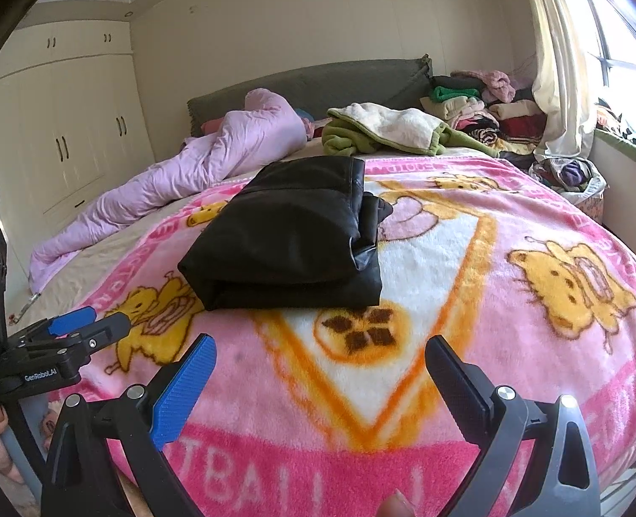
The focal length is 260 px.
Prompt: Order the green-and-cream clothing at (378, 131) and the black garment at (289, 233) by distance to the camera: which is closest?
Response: the black garment

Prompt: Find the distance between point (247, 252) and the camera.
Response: 24.3 cm

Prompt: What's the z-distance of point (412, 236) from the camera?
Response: 35.8 cm

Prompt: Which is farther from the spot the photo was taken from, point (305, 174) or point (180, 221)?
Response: point (180, 221)

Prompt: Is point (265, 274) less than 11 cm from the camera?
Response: no

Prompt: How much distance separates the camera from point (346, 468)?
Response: 13.2 cm

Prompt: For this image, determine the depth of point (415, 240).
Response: 34.8 cm

